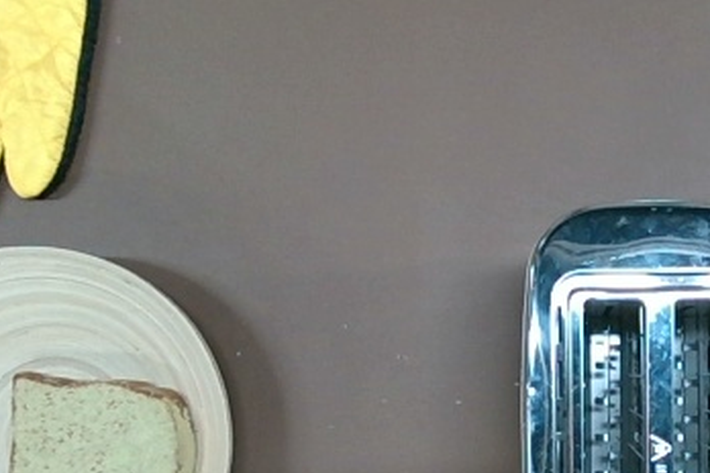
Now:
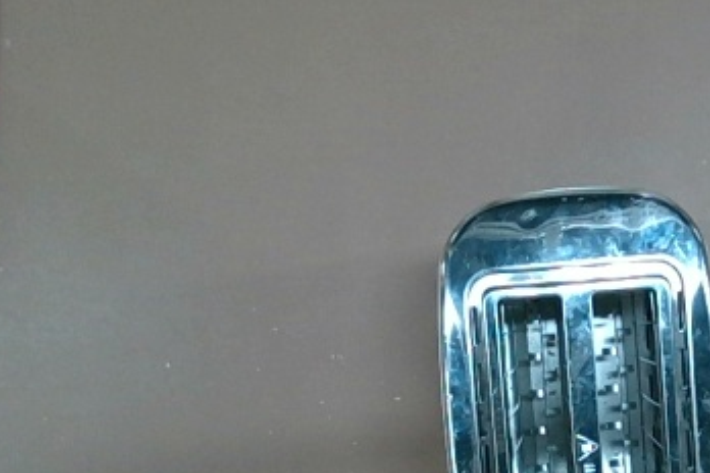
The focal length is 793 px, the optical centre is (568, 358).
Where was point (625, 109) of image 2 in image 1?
[698, 138]
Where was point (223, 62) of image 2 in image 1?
[318, 70]
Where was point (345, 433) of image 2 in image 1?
[405, 432]
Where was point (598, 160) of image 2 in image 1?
[669, 184]
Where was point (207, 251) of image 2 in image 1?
[286, 247]
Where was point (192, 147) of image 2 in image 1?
[281, 148]
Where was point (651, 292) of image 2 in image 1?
out of view
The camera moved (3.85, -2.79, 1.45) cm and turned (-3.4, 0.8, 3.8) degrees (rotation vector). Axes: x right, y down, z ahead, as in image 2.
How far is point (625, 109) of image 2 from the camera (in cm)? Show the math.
Match in image 1: (698, 138)
Lens distortion: small
Without the rotation = (698, 138) rotated by (3.4, -0.8, -3.8) degrees = (672, 79)
Shift in x = 672 - 625 = 47 px
Pixels from centre = 672 - 568 = 104 px
Depth = (focal length · move right - pixels from centre · move ahead) / shift = (793 · 3.85 - 104 · 1.45) / 47 = (3053.05 - 150.8) / 47 = 2902.25 / 47 = 61.8 cm
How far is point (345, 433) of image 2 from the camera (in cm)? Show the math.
Match in image 1: (405, 432)
Lens distortion: small
Without the rotation = (405, 432) rotated by (3.4, -0.8, -3.8) degrees = (398, 396)
Shift in x = 398 - 345 = 53 px
Pixels from centre = 398 - 568 = -170 px
Depth = (focal length · move right - pixels from centre · move ahead) / shift = (793 · 3.85 - (-170) · 1.45) / 53 = (3053.05 - (-246.5)) / 53 = 3299.55 / 53 = 62.3 cm
